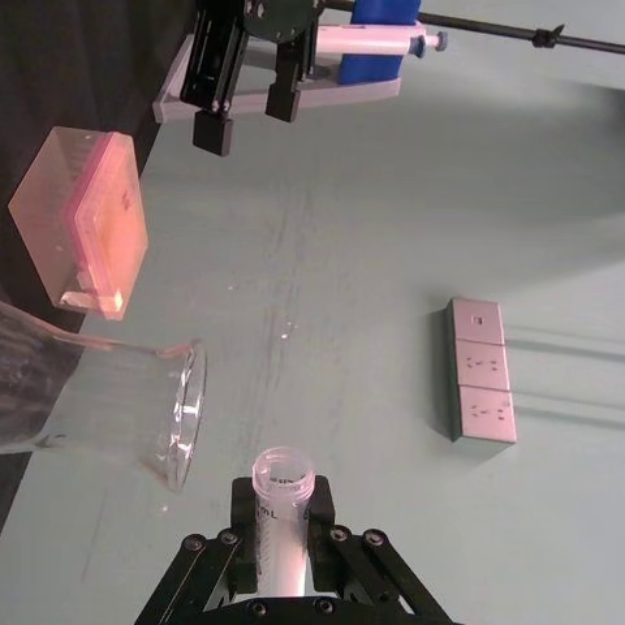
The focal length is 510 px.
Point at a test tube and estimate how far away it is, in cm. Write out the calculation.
Pixel: (283, 472)
Opposite edges: (257, 521), (307, 521)
Apparent size = 307 − 257 = 50 px
Real size ≈ 1.5 cm
Depth = focal length × real size ÷ apparent size = 510 × 1.5 ÷ 50 = 15.3 cm
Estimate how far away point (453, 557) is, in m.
0.72
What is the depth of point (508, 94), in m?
1.29
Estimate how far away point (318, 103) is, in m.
0.57
